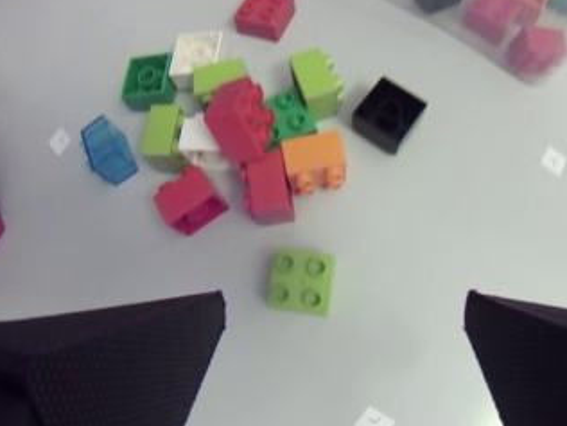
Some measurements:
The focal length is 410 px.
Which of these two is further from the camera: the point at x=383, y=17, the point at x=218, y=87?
The point at x=383, y=17.
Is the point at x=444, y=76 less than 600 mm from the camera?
Yes.
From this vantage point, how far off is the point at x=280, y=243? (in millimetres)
231 mm.
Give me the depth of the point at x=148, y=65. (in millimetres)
255 mm.
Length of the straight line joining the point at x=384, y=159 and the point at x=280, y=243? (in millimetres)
78 mm.
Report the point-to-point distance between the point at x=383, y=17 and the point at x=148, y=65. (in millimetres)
167 mm.
